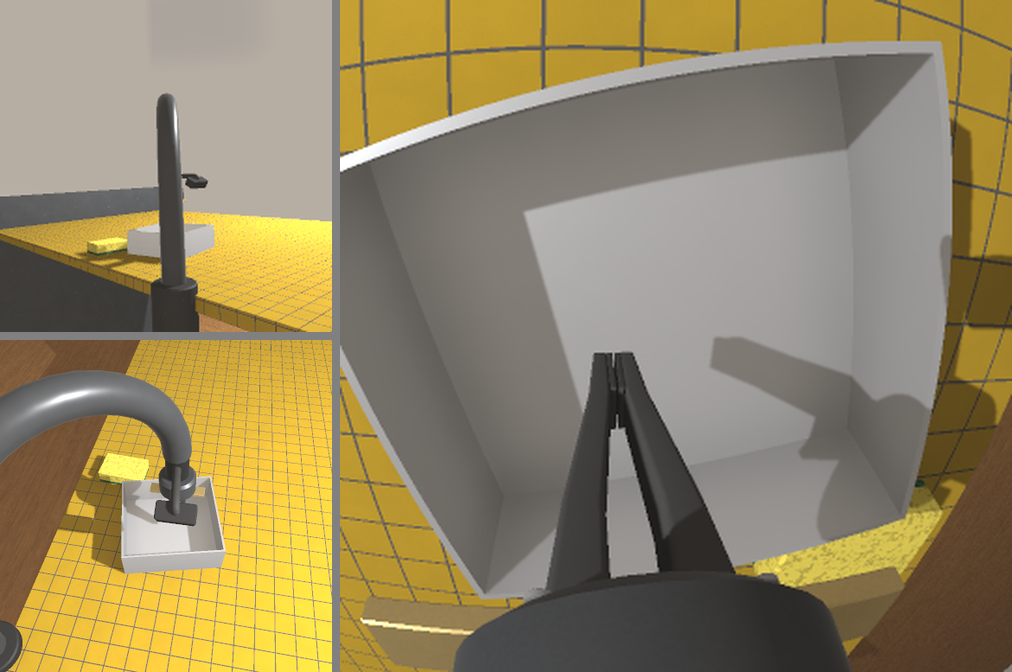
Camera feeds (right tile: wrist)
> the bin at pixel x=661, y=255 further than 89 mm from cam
yes
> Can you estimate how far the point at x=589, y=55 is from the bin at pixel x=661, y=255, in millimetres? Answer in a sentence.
I get 83 mm.
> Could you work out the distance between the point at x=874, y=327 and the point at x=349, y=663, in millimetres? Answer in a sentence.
They're about 546 mm apart.
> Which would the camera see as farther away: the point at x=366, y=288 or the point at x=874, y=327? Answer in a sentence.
The point at x=874, y=327 is more distant.
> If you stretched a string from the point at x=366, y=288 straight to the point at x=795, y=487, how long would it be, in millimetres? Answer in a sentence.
That's roughly 203 mm.
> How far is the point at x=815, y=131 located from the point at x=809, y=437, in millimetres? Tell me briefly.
Somewhere around 152 mm.
